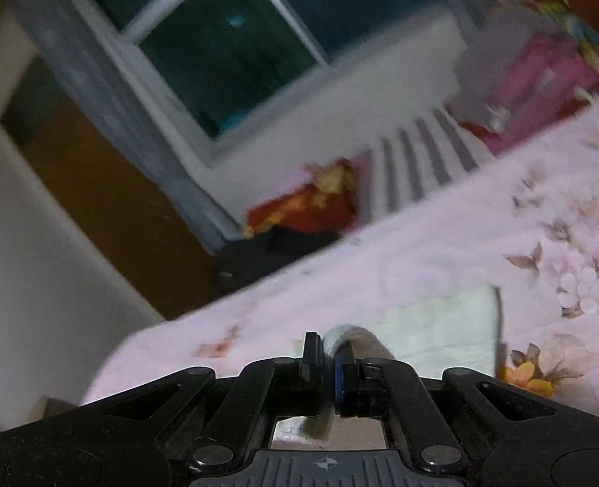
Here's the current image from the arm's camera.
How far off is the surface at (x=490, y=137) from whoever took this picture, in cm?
Maybe 123.0 cm.
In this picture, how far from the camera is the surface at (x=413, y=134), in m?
1.721 m, roughly.
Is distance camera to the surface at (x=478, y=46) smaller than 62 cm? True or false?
false
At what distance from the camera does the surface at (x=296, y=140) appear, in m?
Depth: 2.095 m.
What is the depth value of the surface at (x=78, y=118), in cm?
Roughly 212.9 cm from the viewpoint.
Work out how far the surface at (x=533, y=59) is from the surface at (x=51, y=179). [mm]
roughly 3010 mm
